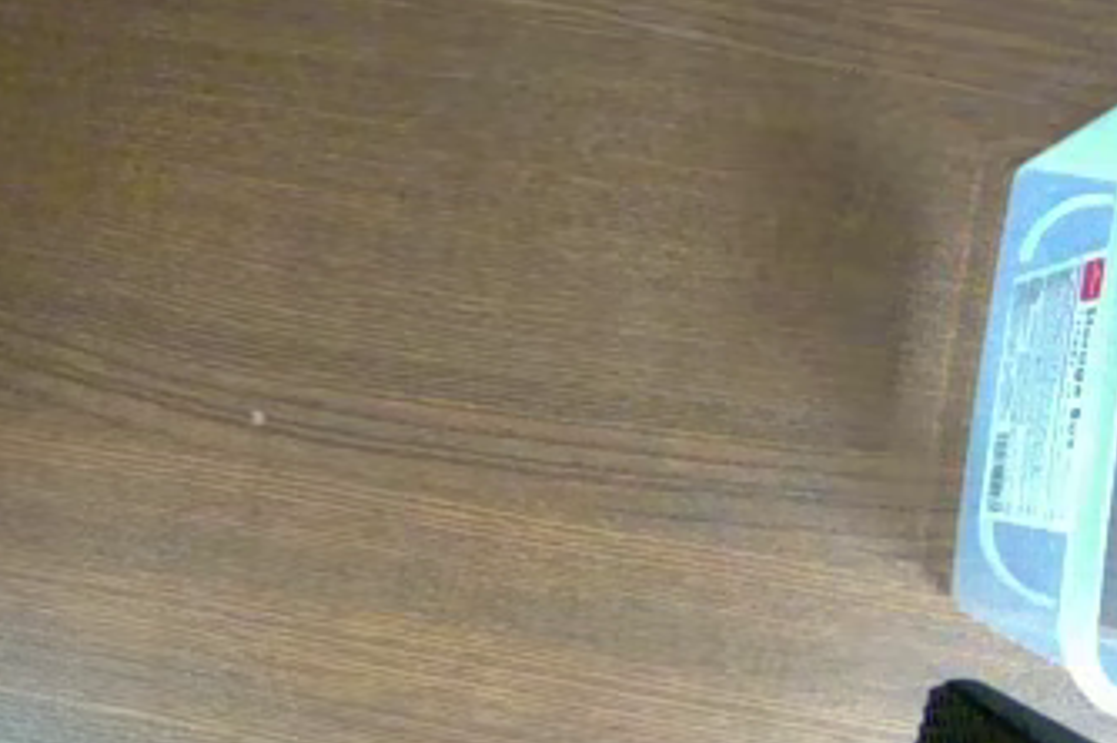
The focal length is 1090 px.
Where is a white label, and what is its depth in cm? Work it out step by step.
Location: (1055, 296)
Edges: (1025, 522), (1058, 266)
Size in the image = √((1058 − 1025)² + (522 − 266)²) = 258 px
True size ≈ 7.7 cm
Depth = focal length × true size / size in the image = 1090 × 7.7 / 258 = 32.5 cm
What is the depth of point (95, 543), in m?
0.398
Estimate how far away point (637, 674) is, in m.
0.385
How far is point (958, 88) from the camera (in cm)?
39.2
